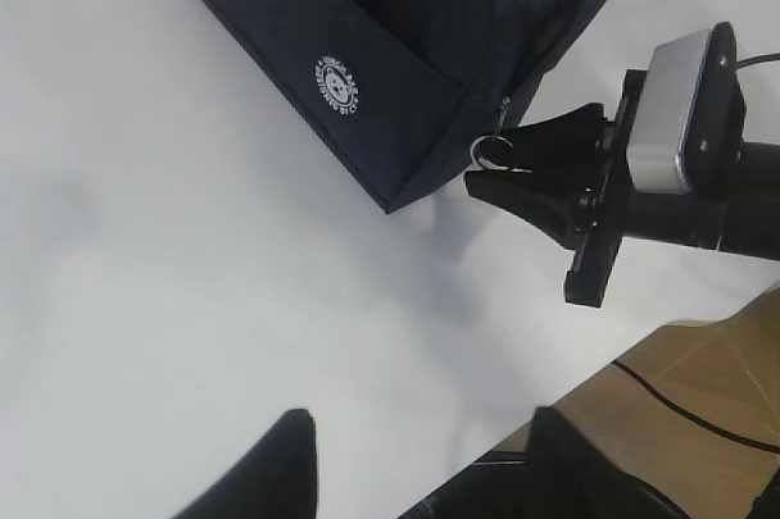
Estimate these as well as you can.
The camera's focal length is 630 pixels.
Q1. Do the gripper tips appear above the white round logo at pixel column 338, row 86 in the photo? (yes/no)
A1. No

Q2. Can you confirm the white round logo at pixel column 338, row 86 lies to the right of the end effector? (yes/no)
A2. No

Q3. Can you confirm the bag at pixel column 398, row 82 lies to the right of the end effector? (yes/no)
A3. No

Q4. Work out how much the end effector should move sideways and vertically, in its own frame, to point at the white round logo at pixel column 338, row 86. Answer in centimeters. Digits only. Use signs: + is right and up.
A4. -4.7, 4.9

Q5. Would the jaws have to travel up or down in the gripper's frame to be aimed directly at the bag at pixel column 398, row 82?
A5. up

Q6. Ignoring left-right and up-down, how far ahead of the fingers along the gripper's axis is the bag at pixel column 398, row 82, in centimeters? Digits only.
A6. 25.1

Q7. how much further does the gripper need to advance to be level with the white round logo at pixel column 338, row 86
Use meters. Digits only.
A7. 0.289

